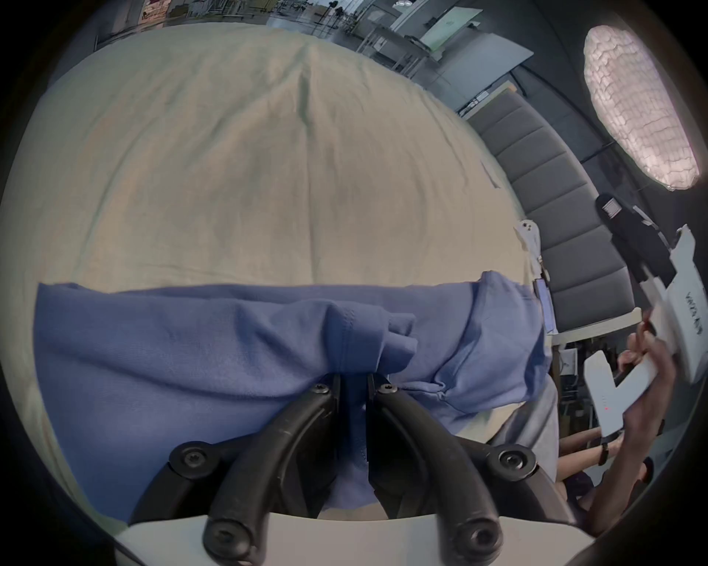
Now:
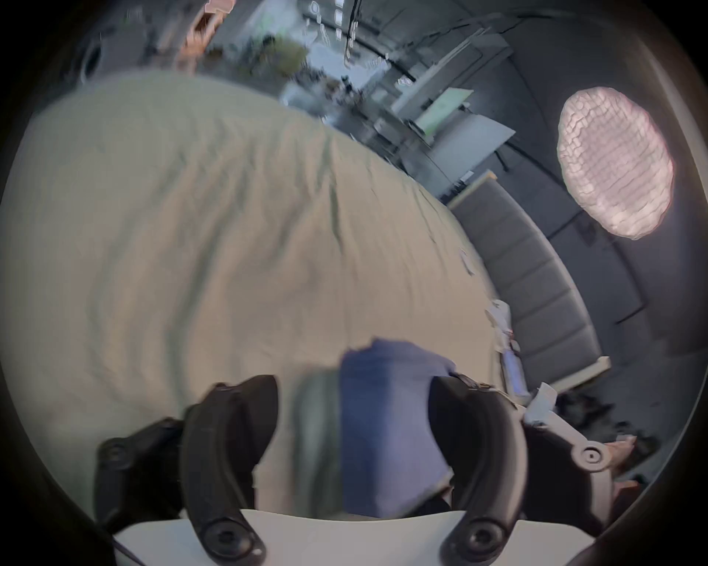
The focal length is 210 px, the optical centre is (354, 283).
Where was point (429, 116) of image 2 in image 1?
[435, 33]
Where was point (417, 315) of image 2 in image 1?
[432, 219]
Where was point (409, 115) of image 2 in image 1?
[411, 32]
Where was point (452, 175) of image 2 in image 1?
[465, 91]
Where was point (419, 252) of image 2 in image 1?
[430, 148]
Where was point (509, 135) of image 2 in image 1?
[526, 56]
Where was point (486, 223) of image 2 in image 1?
[508, 135]
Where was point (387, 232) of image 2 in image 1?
[384, 120]
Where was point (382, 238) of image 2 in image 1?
[377, 125]
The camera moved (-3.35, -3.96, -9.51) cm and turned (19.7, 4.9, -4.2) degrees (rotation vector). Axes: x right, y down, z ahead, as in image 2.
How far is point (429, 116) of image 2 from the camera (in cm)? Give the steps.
Same point in image 1: (435, 33)
Lens distortion: too large to triangulate
Depth by eye ≈ 303.7 cm
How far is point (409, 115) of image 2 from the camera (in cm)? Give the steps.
Same point in image 1: (411, 32)
Lens distortion: too large to triangulate
Depth by eye ≈ 424.7 cm
